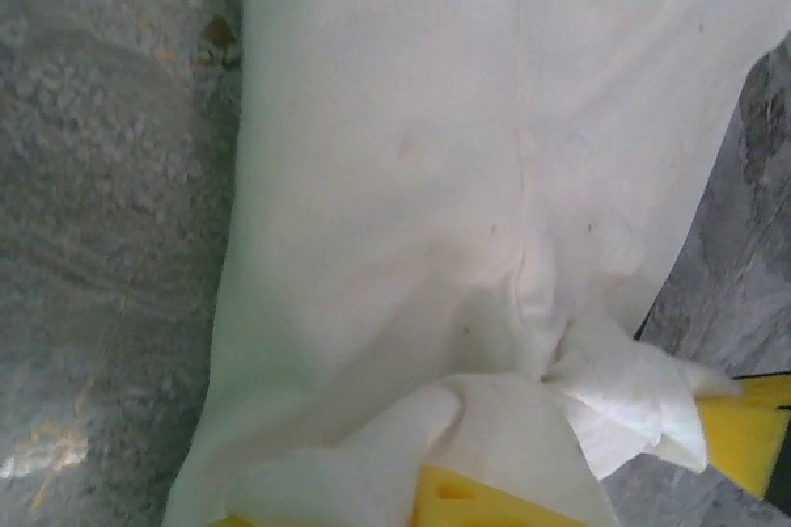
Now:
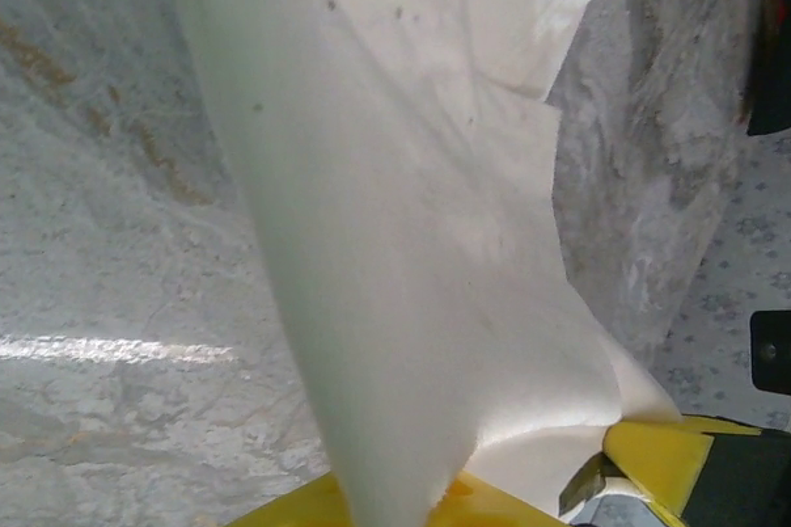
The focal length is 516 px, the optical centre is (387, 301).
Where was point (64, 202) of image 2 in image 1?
out of view
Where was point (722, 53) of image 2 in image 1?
[778, 257]
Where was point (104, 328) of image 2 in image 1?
out of view
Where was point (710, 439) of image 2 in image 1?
moved
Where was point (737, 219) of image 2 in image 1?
out of view
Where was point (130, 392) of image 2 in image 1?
out of view
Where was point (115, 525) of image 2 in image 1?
out of view
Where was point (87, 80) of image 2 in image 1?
out of view
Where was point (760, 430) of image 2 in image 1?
out of view
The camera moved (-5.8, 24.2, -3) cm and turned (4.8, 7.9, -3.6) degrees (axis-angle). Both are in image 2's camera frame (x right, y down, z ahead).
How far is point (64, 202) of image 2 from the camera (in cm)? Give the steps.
Match in image 1: out of view, so can't triangulate
Depth ≈ 15.1 cm
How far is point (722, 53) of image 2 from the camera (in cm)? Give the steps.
Match in image 1: (778, 257)
Lens distortion: small
Without the rotation = (778, 257) rotated by (-4.8, -7.9, 3.6) degrees = (676, 323)
Disparity in y = 323 − 53 = 270 px
Pixels from centre = 323 − 301 = 22 px
Depth = (focal length × move down − pixels from centre × move ahead) ÷ disparity = (516 × 24.2 − 22 × (-3)) ÷ 270 = (12487.2 − (-66)) ÷ 270 = 12553.2 ÷ 270 = 46.5 cm
